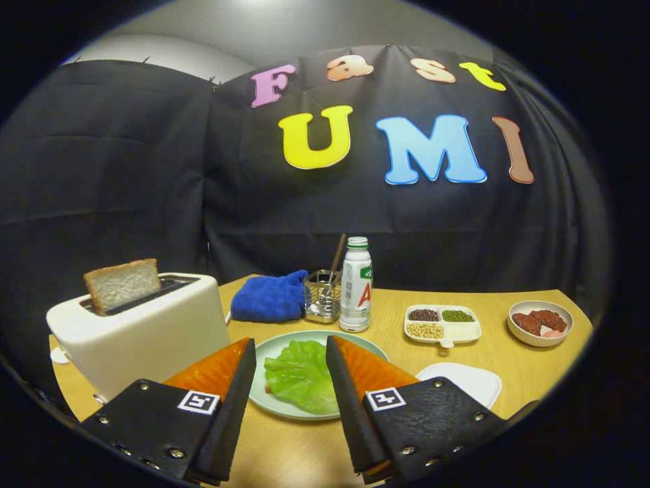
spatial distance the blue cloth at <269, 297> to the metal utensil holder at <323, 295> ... 0.117 metres.
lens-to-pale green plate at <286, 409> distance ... 0.180 metres.
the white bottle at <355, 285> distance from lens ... 0.388 metres.
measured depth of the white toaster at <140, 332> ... 0.128 metres.
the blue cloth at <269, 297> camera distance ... 0.459 metres.
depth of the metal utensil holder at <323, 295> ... 0.450 metres.
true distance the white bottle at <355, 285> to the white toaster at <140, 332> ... 0.337 metres.
